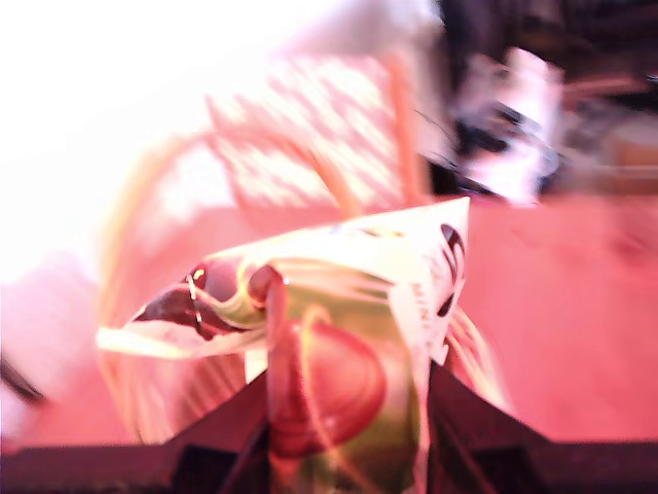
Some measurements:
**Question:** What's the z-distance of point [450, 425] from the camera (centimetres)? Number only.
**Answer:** 8.5

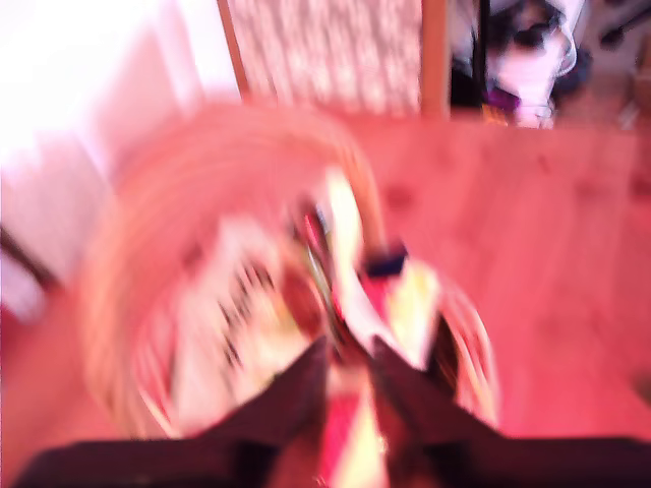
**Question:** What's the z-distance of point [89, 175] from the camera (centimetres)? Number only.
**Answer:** 50.4

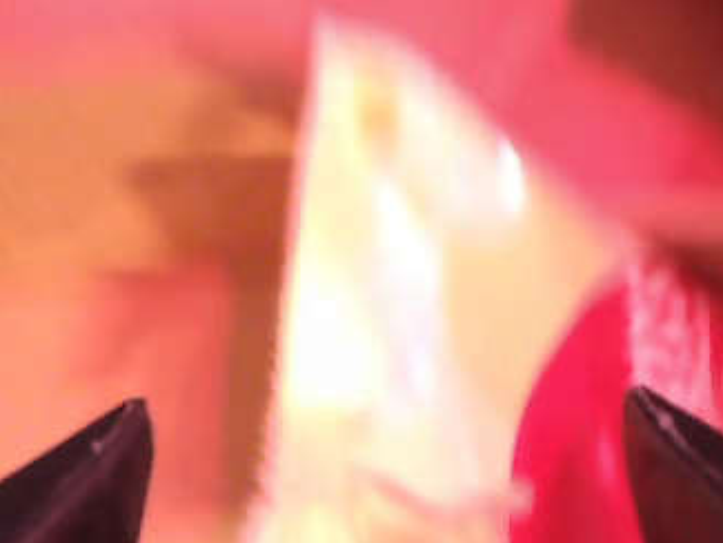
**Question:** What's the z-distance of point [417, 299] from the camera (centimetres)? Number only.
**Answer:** 17.7

